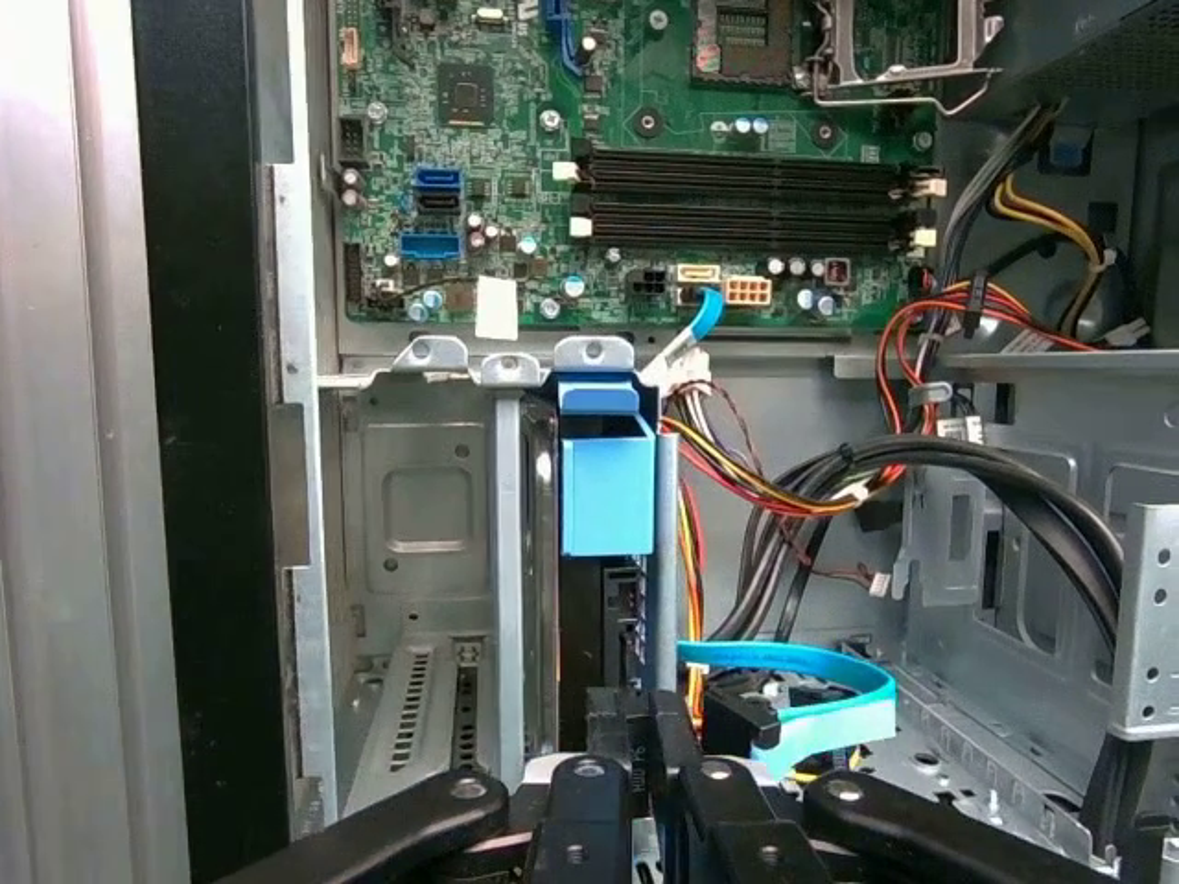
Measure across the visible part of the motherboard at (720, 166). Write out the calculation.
Real span: about 23.9 cm
Edges: (336, 166), (929, 166)
Span in pixels = 929 - 336 = 593 px
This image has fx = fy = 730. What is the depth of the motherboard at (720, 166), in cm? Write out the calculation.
Distance from the camera = focal length * real span / span in pixels = 730 * 23.9 / 593 = 29.4 cm
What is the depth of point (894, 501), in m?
0.33
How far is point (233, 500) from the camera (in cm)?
13.4
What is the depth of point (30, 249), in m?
0.28
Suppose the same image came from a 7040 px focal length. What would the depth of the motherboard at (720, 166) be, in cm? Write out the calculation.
Distance from the camera = focal length * real span / span in pixels = 7040 * 23.9 / 593 = 283.7 cm
